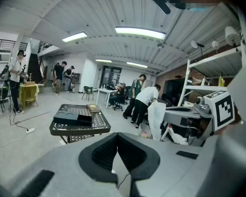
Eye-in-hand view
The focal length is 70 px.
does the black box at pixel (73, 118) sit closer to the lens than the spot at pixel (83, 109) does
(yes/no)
yes

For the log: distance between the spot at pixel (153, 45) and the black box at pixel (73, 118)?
around 2.93 meters

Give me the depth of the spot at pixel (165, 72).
around 3.37 meters

